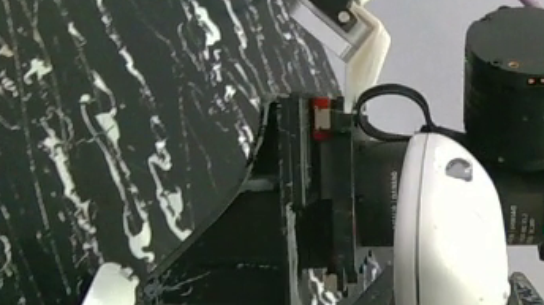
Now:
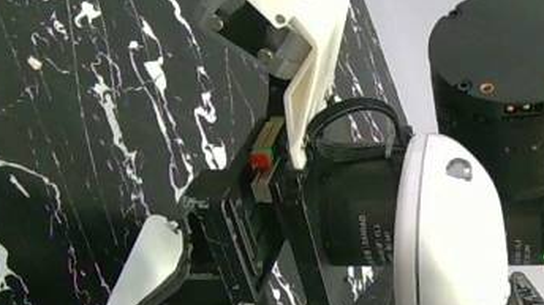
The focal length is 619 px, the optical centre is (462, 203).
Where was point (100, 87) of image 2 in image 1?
[51, 141]
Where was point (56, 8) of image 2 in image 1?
[4, 67]
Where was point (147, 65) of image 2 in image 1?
[99, 117]
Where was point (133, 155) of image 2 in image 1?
[86, 205]
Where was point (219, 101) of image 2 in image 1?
[174, 149]
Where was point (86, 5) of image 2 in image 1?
[35, 62]
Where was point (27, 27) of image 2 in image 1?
out of view
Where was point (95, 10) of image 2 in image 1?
[45, 66]
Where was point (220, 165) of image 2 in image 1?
[176, 210]
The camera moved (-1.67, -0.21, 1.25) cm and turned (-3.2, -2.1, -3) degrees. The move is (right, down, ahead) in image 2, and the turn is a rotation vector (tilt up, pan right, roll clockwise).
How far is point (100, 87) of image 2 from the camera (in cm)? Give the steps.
In image 1: (51, 141)
Lens distortion: too large to triangulate
Estimated depth ≈ 31.9 cm
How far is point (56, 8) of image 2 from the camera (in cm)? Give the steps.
In image 1: (4, 67)
Lens distortion: too large to triangulate
Estimated depth ≈ 30.7 cm
